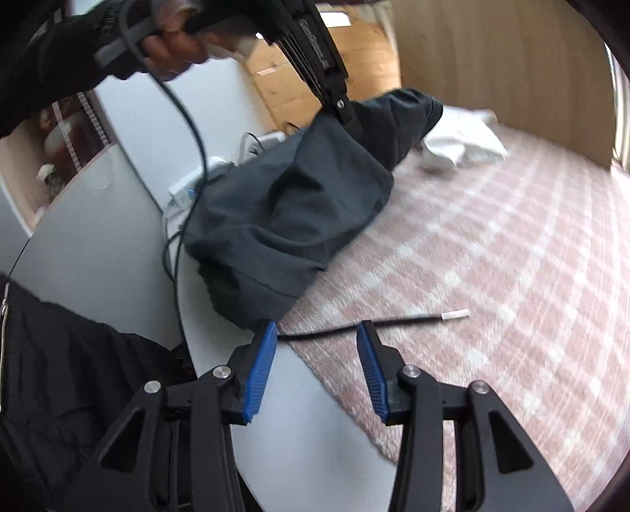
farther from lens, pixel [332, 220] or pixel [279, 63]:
Pixel [279, 63].
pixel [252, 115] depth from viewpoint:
43.3 cm.
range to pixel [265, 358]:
10.1 cm.
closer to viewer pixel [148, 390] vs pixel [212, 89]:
Pixel [148, 390].
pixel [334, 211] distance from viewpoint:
17.4 cm.
